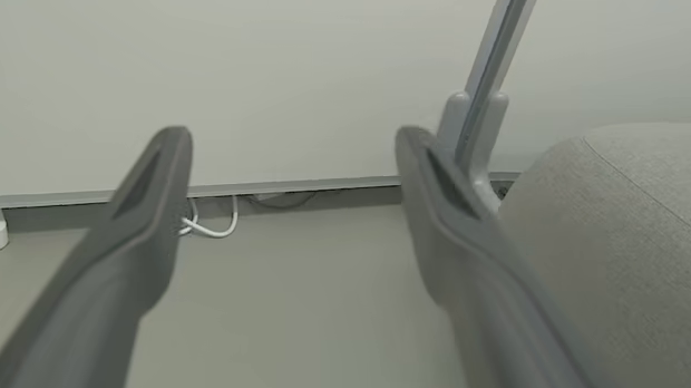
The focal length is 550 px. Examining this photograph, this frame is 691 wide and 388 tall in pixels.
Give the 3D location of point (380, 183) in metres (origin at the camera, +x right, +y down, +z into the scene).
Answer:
(0.061, -0.020, 0.943)

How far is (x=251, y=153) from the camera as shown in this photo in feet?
2.638

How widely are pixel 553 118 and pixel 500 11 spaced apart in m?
0.272

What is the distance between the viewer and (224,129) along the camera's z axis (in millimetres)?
761

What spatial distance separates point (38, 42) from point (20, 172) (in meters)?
0.189

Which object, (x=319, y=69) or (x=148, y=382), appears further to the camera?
(x=319, y=69)

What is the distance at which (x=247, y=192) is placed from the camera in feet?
2.780

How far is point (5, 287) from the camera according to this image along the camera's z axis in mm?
689

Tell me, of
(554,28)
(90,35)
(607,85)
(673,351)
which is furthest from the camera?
(607,85)

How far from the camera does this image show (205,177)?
799 millimetres

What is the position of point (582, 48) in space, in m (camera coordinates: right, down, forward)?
(0.403, -0.247, 0.912)

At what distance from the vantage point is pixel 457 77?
2.807ft

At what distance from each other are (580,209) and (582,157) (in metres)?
0.063

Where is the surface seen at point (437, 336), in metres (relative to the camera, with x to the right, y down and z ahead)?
(0.126, 0.191, 0.791)

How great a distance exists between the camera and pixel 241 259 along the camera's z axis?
0.825 m

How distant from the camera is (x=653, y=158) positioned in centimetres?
56.3

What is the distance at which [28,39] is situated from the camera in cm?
58.7

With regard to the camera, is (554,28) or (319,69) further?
(554,28)

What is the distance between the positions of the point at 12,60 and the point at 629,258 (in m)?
0.687

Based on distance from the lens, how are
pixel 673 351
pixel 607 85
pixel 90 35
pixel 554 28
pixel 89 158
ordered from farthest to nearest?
pixel 607 85, pixel 554 28, pixel 89 158, pixel 90 35, pixel 673 351

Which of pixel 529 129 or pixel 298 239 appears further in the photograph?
pixel 529 129

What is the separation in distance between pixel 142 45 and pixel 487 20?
1.658 ft

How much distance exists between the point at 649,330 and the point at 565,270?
99mm
